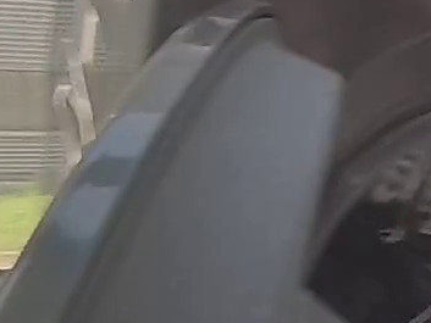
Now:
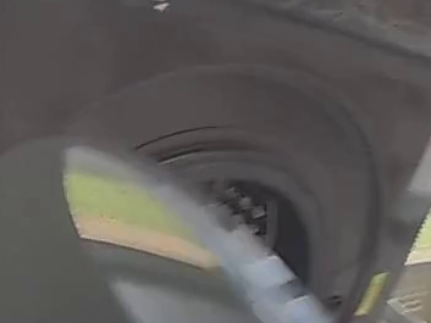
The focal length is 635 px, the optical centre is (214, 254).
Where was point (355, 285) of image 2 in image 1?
out of view
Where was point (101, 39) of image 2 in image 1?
out of view
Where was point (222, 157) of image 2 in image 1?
out of view
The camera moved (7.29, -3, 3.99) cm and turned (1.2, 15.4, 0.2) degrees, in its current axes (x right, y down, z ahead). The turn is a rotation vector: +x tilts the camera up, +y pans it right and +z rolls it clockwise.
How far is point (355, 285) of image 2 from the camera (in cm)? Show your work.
Same point in image 1: out of view, so can't triangulate
Depth: about 65.9 cm
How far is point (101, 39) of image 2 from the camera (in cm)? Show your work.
Same point in image 1: out of view, so can't triangulate
Depth: about 35.2 cm
